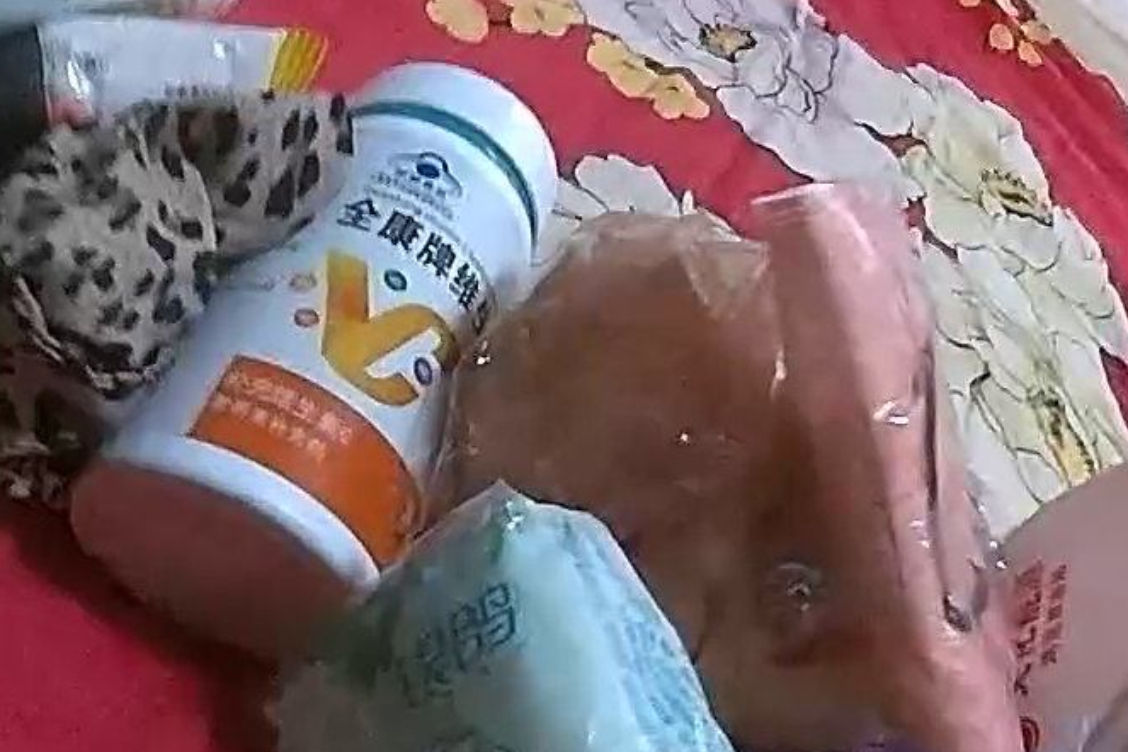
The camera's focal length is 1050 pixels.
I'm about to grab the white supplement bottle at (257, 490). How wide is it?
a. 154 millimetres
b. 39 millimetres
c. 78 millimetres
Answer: b. 39 millimetres
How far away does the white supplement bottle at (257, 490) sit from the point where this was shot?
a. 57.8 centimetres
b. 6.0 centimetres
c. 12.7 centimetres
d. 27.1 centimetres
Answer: c. 12.7 centimetres
